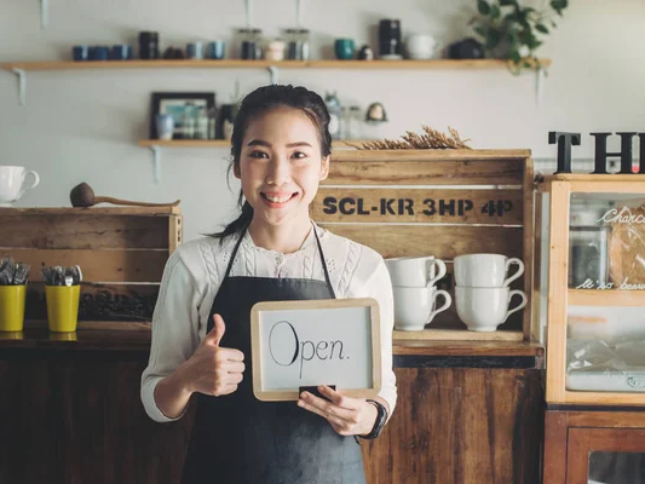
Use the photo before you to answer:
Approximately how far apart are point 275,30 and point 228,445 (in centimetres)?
353

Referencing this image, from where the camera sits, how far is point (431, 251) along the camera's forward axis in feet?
6.84

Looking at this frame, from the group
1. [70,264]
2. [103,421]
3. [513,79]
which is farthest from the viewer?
[513,79]

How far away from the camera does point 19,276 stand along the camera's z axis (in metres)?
2.08

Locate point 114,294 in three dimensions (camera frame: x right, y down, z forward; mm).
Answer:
(-623, 158, 2215)

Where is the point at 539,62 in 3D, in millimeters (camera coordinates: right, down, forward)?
(1258, -1043, 4282)

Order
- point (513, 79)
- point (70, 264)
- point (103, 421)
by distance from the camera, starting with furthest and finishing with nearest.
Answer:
point (513, 79) > point (70, 264) > point (103, 421)

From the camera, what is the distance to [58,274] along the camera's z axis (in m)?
2.03

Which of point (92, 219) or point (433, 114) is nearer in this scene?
point (92, 219)

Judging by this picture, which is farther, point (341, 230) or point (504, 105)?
point (504, 105)

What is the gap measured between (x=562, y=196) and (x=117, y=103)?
343 centimetres

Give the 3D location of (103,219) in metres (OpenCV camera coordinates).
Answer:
(-0.66, -0.07, 2.24)

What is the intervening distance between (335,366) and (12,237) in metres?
1.35

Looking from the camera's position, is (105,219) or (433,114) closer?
(105,219)

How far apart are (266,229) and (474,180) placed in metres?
0.82

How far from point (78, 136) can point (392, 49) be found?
202cm

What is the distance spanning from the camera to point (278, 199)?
4.52ft

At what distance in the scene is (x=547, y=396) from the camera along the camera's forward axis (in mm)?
1813

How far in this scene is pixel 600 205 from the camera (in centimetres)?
185

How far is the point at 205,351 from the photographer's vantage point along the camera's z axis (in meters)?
1.29

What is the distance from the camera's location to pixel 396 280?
1.94m

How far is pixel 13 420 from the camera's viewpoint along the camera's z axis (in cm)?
194

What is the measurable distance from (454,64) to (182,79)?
5.43 feet
